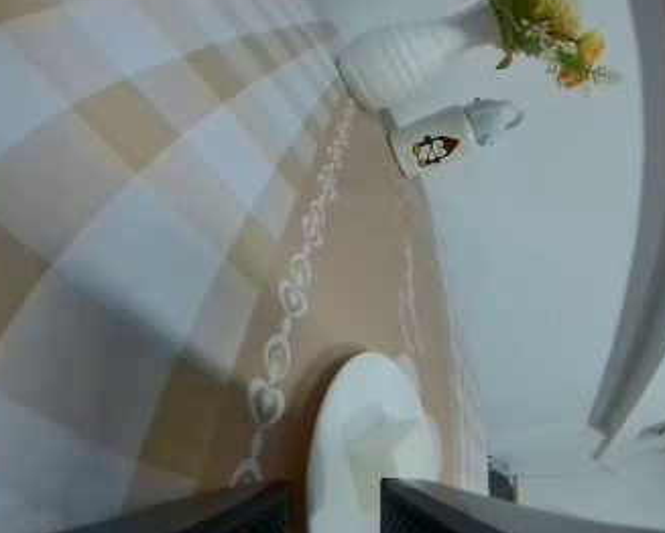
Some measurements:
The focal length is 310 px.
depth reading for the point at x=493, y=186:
71 cm
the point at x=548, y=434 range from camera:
154 cm
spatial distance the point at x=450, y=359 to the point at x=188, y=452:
42 cm
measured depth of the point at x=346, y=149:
29 cm
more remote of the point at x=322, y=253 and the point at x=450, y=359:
The point at x=450, y=359
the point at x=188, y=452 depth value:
7 cm
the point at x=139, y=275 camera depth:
8 cm
